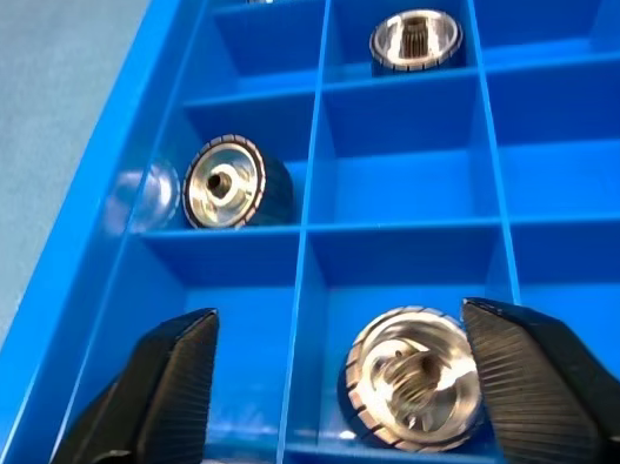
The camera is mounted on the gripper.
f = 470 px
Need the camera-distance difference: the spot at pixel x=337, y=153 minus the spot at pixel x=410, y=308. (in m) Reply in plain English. by 0.054 m
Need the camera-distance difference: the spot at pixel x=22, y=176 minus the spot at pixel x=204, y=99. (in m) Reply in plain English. by 0.055 m
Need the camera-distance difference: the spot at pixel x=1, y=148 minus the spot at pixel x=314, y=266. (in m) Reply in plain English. by 0.101 m
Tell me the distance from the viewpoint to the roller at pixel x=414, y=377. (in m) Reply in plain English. I'd estimate 0.124 m.
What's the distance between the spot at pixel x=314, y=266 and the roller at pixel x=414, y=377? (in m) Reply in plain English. Estimated: 0.043 m.
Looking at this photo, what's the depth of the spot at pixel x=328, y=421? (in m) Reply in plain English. The spot at pixel x=328, y=421 sits about 0.133 m away.
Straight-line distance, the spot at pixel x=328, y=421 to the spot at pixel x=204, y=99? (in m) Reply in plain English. approx 0.121 m
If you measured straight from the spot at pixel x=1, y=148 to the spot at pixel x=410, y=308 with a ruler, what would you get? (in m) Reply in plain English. They're about 0.231 m apart.
